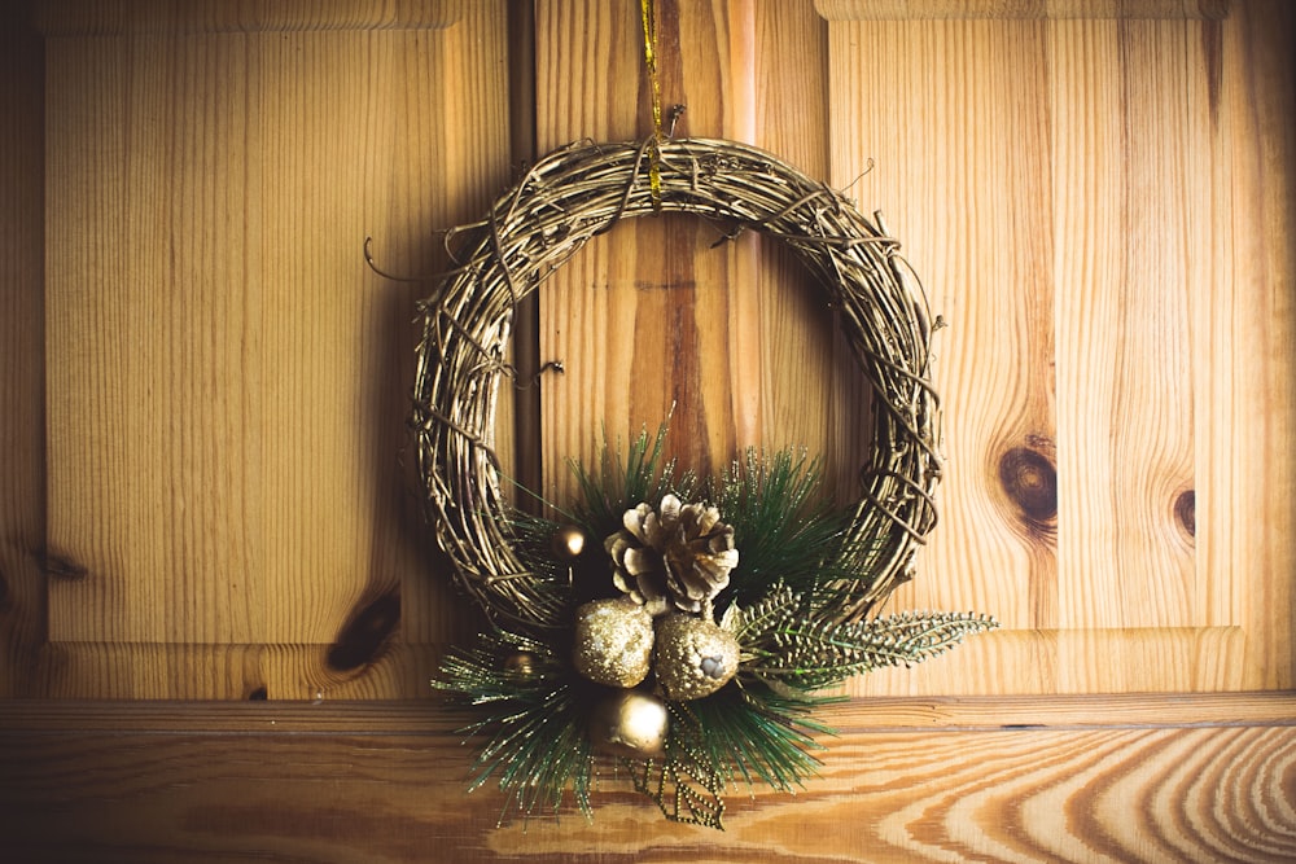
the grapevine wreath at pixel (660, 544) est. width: 22.9 centimeters
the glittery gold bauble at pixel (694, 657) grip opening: 3.6 centimeters
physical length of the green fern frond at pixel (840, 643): 10.8 centimeters
